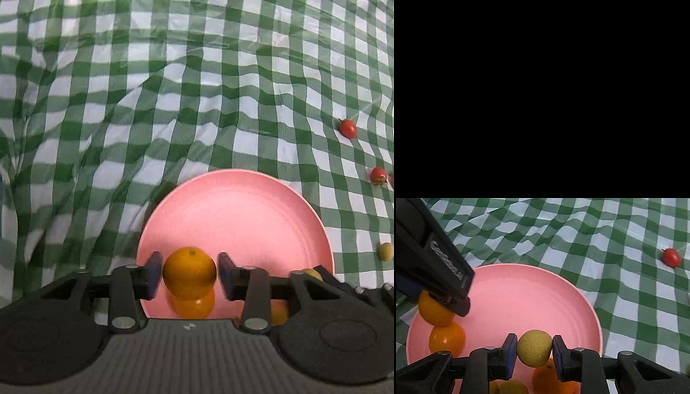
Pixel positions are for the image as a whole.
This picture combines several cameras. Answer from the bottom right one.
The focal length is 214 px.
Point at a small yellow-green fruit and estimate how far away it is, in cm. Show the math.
Position in the image: (535, 352)
Edge pixels: (530, 367), (537, 329)
Size in the image = √((537 - 530)² + (367 - 329)²) = 39 px
True size ≈ 2.5 cm
Distance = focal length × true size / size in the image = 214 × 2.5 / 39 = 13.7 cm
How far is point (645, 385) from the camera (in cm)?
6.0
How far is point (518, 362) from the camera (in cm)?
20.0
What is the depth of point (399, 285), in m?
0.12
